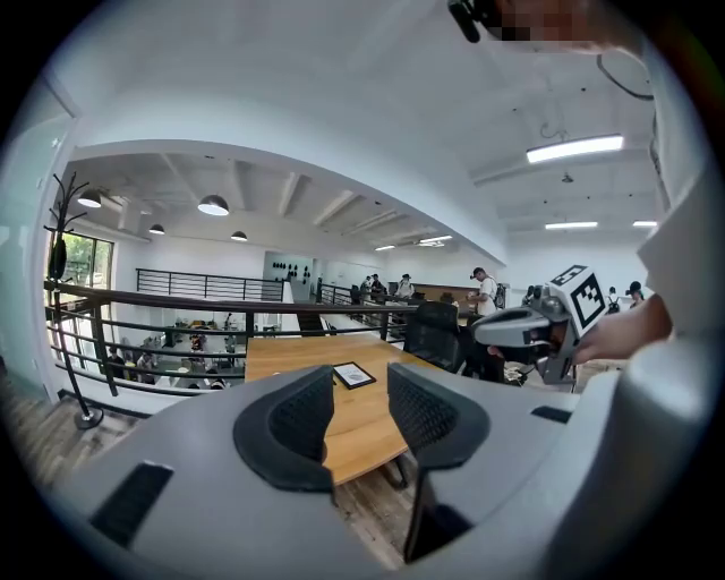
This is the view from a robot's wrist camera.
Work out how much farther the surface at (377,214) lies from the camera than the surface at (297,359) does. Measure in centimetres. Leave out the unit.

456

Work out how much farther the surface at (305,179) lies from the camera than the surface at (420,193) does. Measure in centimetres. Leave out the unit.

190

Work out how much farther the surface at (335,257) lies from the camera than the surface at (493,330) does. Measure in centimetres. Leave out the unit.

710

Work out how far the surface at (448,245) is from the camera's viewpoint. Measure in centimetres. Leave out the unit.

599

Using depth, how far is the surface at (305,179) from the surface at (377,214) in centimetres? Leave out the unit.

255

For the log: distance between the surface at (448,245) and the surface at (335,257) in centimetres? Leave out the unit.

459

